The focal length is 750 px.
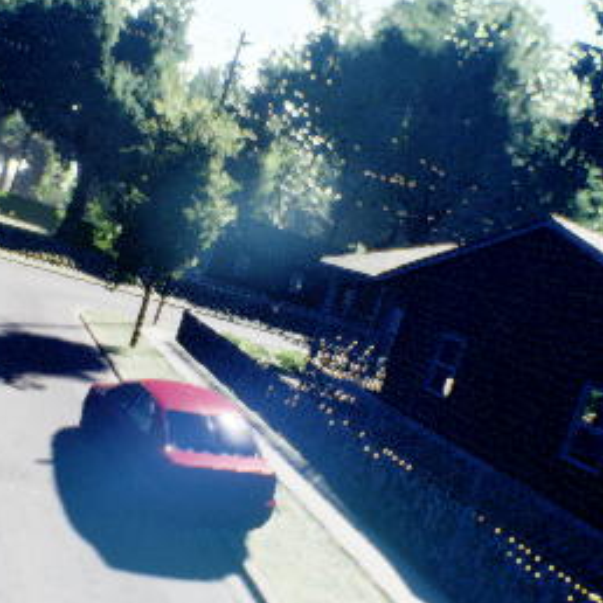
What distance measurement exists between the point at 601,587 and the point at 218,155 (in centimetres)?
1506

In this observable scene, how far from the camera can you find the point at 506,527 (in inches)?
641

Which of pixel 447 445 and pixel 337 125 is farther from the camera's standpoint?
pixel 337 125

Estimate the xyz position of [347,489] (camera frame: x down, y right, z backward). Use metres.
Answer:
(3.69, 0.83, -14.63)

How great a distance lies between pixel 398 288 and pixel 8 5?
166 ft

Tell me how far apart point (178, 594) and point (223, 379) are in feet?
44.7

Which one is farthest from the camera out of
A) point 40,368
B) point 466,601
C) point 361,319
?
point 361,319

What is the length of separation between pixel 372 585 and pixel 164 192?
1418cm

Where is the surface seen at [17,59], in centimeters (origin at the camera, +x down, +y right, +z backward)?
(-1939, -2301, -5879)

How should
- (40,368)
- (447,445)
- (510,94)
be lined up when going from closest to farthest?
(40,368) < (447,445) < (510,94)

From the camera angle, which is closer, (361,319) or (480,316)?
(480,316)

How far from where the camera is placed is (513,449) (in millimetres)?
16760

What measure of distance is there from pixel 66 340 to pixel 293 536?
39.9 ft

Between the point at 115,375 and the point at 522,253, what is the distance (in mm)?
10402

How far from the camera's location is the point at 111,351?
69.0 feet

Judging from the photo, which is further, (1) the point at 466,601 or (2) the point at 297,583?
(1) the point at 466,601

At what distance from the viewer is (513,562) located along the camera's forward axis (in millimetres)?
10556

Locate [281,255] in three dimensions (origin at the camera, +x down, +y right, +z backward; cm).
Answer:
(-350, -181, -5920)

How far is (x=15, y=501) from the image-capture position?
939cm

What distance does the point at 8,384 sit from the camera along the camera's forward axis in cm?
1461

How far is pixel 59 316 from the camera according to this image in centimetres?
2479

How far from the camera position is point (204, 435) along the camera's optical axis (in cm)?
1039

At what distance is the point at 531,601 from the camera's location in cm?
1009
